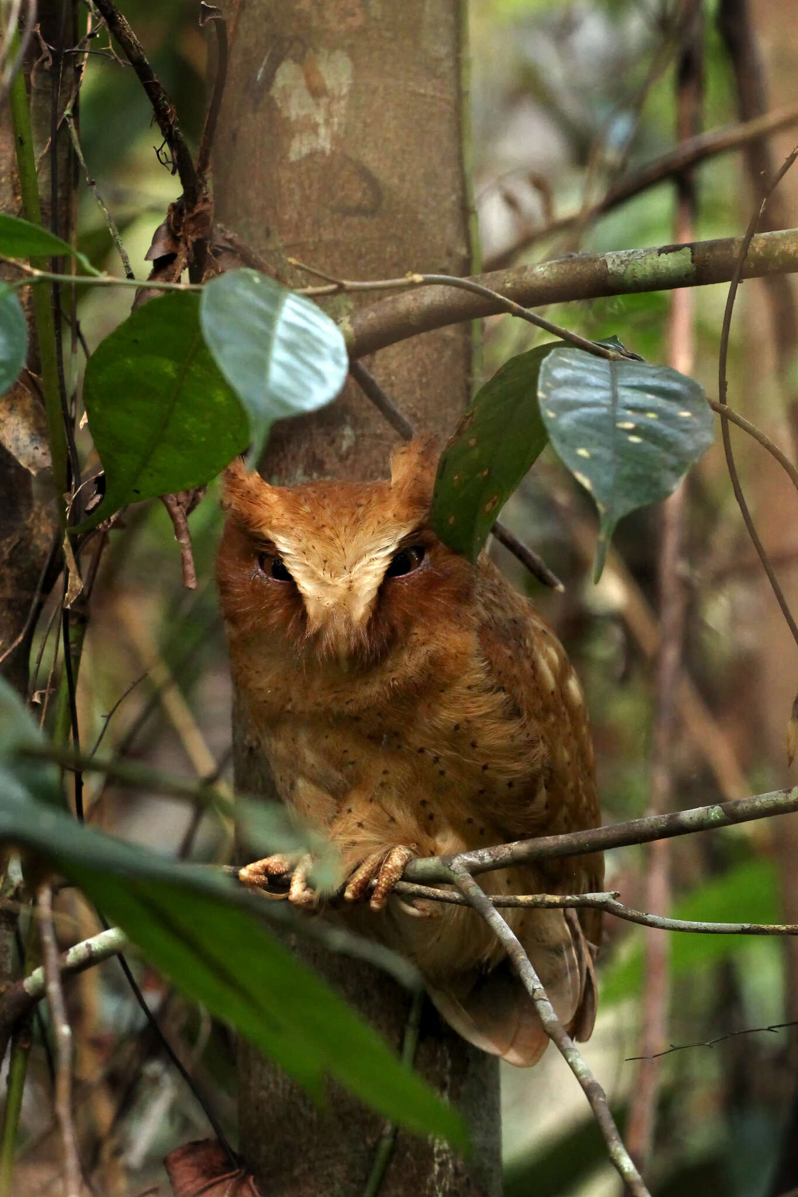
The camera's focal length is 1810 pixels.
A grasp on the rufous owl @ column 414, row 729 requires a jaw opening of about 106 mm.
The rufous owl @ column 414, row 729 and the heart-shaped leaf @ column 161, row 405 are 133 mm apart.
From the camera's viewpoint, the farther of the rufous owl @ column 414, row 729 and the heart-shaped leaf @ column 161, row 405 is the rufous owl.
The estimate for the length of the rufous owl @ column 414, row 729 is 183 mm.
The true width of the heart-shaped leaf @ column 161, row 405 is 45 mm.
